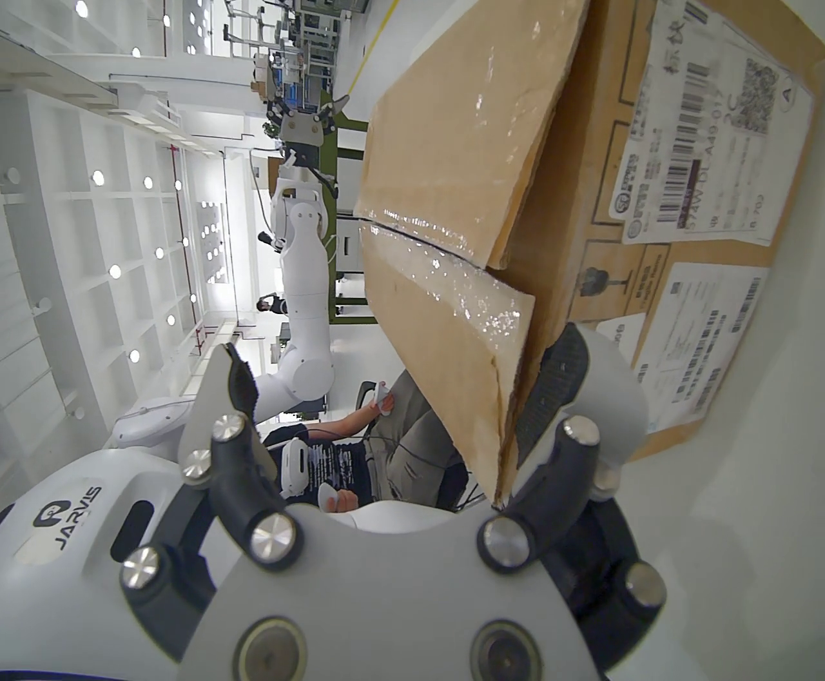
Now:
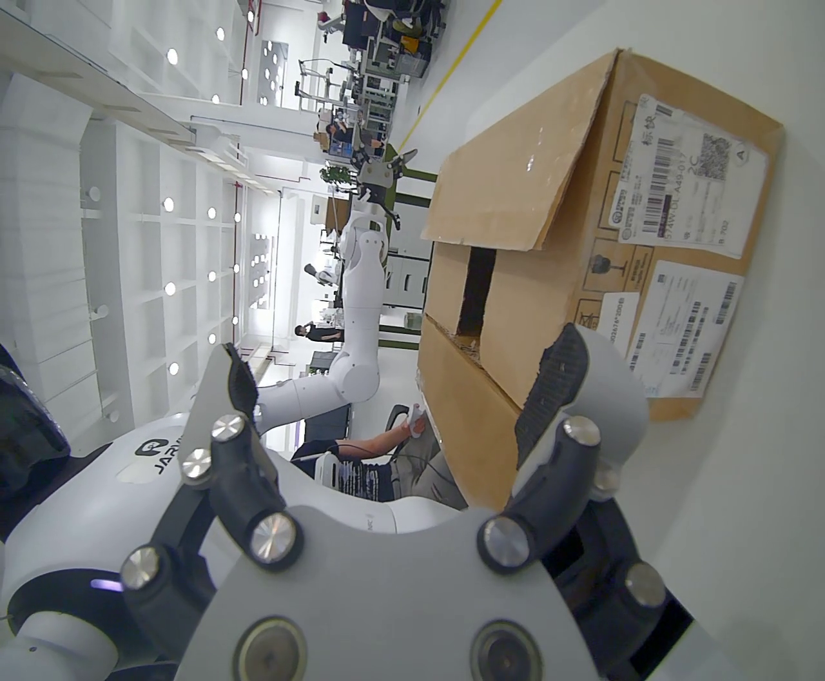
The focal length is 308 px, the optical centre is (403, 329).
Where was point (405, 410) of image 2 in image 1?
[372, 387]
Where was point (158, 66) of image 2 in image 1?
[67, 21]
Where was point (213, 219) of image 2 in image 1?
[151, 189]
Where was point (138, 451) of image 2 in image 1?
[40, 517]
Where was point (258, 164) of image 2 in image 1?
[194, 122]
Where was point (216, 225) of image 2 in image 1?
[155, 196]
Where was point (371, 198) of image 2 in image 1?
[298, 162]
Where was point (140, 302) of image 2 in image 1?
[84, 289]
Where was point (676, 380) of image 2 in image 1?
[678, 408]
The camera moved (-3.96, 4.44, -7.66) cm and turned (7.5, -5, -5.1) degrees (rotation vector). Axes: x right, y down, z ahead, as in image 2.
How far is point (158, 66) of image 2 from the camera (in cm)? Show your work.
Match in image 1: (67, 21)
Lens distortion: too large to triangulate
Depth by eye ≈ 413.7 cm
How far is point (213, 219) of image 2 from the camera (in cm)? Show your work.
Match in image 1: (151, 189)
Lens distortion: too large to triangulate
Depth by eye ≈ 650.8 cm
